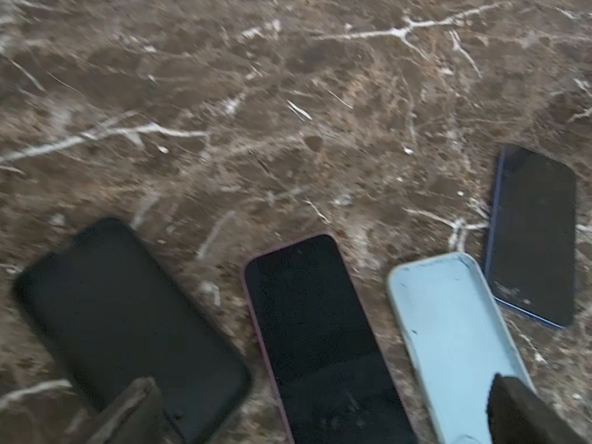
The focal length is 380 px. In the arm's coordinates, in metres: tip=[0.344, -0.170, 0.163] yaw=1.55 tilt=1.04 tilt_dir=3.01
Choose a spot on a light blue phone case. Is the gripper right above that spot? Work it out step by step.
Light blue phone case: at (461, 348)
Where the gripper would land: (272, 428)
Gap right in the picture ≈ 0.128 m
Gap up in the picture ≈ 0.044 m
Picture right, in the arm's axes = (cos(yaw), sin(yaw)) = (cos(1.55), sin(1.55)) = (0.021, 1.000)
Picture up, in the arm's axes = (-sin(yaw), cos(yaw)) = (-1.000, 0.021)
Move = gap right * picture right + gap up * picture up = 0.128 * (0.021, 1.000) + 0.044 * (-1.000, 0.021) = (-0.041, 0.129) m
Target = tip + move = (0.344, -0.170) + (-0.041, 0.129) = (0.303, -0.041) m
Distance to move = sqrt((-0.041)^2 + 0.129^2) = 0.135 m
Lined up (within 0.02 m)? 0.135 >= 0.02, so no
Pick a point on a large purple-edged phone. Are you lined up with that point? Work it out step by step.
Large purple-edged phone: at (353, 437)
Where the gripper would land: (272, 428)
Gap right in the picture ≈ 0.047 m
Gap up in the picture ≈ -0.005 m
Picture right, in the arm's axes = (cos(yaw), sin(yaw)) = (cos(1.55), sin(1.55)) = (0.021, 1.000)
Picture up, in the arm's axes = (-sin(yaw), cos(yaw)) = (-1.000, 0.021)
Move = gap right * picture right + gap up * picture up = 0.047 * (0.021, 1.000) + (-0.005) * (-1.000, 0.021) = (0.006, 0.047) m
Target = tip + move = (0.344, -0.170) + (0.006, 0.047) = (0.350, -0.123) m
Distance to move = sqrt(0.006^2 + 0.047^2) = 0.047 m
Lined up (within 0.02 m)? 0.047 >= 0.02, so no
